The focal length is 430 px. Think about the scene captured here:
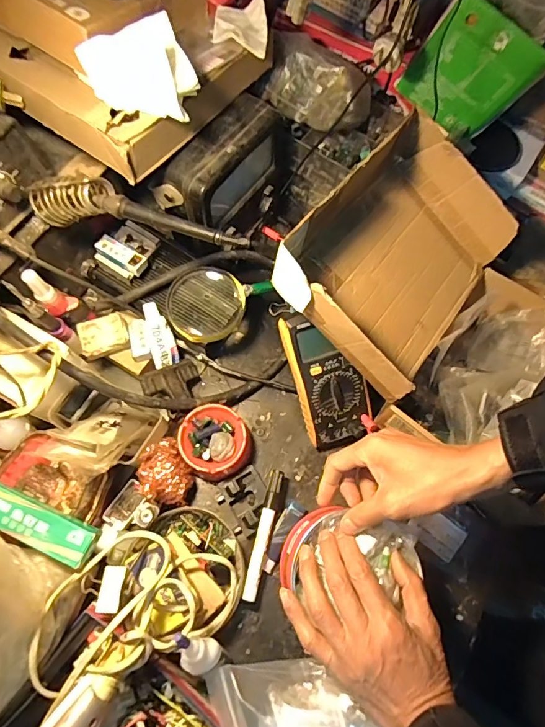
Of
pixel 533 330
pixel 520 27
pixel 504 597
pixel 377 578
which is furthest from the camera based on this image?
pixel 504 597

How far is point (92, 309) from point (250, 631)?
0.41 m

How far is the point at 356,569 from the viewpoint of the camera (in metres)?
0.39

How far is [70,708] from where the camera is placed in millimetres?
346

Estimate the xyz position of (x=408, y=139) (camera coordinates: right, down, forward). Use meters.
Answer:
(0.158, -0.261, 0.505)

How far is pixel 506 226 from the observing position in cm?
50.7

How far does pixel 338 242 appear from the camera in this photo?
484 mm

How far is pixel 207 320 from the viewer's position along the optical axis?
53.5cm

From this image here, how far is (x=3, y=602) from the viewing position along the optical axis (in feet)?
1.10

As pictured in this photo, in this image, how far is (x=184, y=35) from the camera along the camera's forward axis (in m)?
0.48

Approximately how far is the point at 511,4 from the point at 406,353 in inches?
14.54

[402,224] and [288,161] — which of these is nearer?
[402,224]

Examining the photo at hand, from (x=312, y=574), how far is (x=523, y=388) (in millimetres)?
319

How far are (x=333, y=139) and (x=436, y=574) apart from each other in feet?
1.91

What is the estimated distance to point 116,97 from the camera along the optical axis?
405mm

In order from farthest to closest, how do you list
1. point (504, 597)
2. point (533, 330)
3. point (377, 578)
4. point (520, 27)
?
point (504, 597) → point (533, 330) → point (520, 27) → point (377, 578)

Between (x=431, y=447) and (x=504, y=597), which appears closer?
(x=431, y=447)

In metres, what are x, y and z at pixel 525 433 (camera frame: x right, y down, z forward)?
(0.198, 0.055, 0.340)

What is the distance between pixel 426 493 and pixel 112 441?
317 millimetres

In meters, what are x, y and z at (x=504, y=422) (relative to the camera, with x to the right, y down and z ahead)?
(0.194, 0.049, 0.363)

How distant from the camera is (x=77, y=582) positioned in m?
0.42

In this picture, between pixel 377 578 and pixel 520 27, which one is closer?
pixel 377 578

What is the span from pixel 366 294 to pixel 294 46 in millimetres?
340
